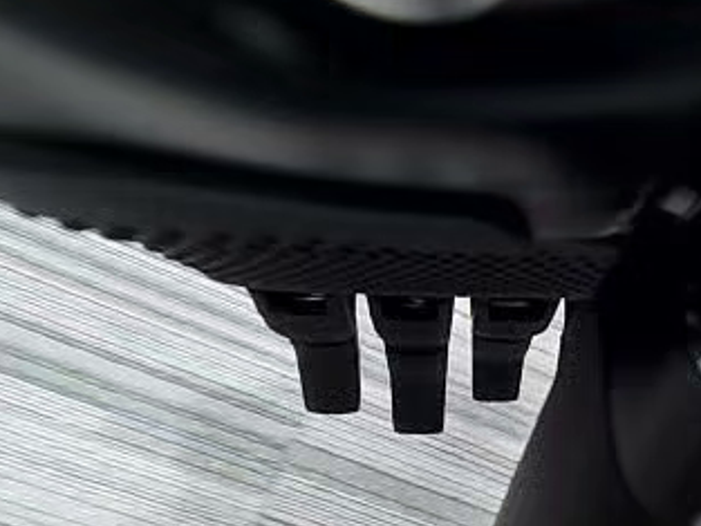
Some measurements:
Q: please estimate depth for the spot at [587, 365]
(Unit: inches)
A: It's 2.6 in away.
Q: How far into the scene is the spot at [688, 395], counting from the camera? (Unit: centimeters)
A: About 5.5 cm.
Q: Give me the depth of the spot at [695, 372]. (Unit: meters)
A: 0.055 m from the camera.
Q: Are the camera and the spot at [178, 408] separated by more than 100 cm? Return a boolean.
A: false
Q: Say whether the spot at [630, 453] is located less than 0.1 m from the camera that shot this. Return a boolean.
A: true
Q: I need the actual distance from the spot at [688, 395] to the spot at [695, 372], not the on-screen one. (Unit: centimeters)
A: I get 0.2 cm.
